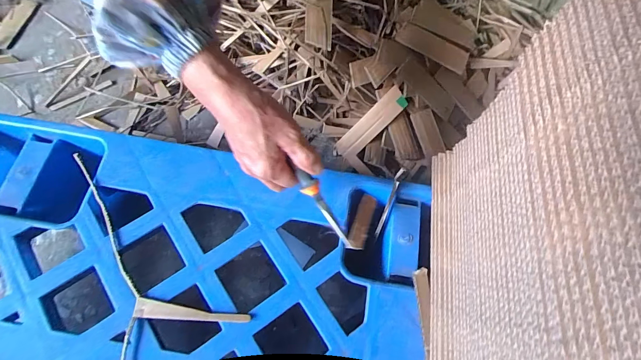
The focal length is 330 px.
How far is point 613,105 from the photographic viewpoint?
15.0 cm

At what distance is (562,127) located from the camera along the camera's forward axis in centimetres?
18.2

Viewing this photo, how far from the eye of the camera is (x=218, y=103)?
0.275 m

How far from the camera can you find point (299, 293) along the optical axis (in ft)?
1.210

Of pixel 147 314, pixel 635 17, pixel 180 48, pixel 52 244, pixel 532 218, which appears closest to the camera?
pixel 635 17

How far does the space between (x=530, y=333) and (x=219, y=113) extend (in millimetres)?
277

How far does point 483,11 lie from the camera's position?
1.985 feet

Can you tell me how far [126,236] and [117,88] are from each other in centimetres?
36.6

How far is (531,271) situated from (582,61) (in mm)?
125

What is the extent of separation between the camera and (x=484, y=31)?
0.653 meters

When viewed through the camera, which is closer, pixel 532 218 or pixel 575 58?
pixel 575 58

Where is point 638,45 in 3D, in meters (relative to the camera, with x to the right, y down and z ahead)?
(0.133, -0.056, 0.137)

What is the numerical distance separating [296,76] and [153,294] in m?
0.369

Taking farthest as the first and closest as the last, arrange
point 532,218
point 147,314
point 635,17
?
1. point 147,314
2. point 532,218
3. point 635,17

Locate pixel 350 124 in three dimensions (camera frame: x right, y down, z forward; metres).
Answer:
(0.055, -0.103, 0.603)

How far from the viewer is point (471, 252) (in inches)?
11.58

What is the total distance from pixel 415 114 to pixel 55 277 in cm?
53.5

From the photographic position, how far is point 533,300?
7.91 inches

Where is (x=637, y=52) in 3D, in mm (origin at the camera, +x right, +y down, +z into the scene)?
(133, -54, 138)

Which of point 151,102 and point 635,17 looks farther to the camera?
point 151,102

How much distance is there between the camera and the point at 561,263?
0.557ft

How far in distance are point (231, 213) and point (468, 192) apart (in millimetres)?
368

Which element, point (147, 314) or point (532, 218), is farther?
point (147, 314)
